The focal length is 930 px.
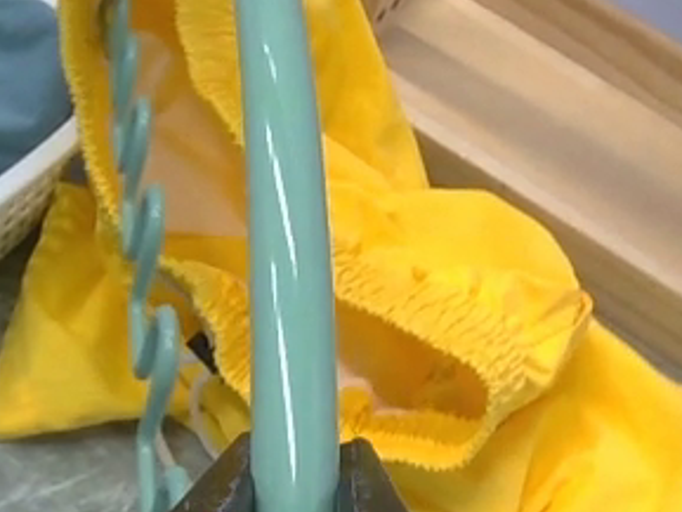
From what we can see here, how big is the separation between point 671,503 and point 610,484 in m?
0.03

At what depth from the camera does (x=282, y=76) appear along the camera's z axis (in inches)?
5.97

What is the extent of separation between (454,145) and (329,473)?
439mm

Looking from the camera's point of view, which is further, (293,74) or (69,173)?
(69,173)

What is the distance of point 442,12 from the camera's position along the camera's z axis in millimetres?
710

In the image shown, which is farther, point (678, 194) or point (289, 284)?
point (678, 194)

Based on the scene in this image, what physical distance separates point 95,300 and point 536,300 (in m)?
0.20

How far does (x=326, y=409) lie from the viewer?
0.13 m

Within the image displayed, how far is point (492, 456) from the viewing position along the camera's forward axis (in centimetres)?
38.1

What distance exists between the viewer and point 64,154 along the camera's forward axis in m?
0.42

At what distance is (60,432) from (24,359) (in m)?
0.04

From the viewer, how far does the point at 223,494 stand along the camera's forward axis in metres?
0.11

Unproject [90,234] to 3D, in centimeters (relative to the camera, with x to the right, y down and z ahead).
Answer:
(-11.9, -0.9, 44.2)

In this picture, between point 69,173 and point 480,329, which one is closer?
point 480,329

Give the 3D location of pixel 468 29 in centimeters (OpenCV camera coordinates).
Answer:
(9.4, -16.7, 70.7)

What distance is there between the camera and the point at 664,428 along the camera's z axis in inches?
17.29

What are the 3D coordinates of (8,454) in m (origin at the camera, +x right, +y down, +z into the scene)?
(-0.150, 0.090, 0.410)

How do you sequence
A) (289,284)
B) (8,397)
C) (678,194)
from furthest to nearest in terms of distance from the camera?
1. (678,194)
2. (8,397)
3. (289,284)

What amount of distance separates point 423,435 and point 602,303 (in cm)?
22.3

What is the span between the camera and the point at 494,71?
0.68m

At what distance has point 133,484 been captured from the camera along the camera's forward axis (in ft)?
1.36

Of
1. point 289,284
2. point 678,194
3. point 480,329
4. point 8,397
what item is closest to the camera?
point 289,284

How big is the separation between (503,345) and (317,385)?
0.745 ft
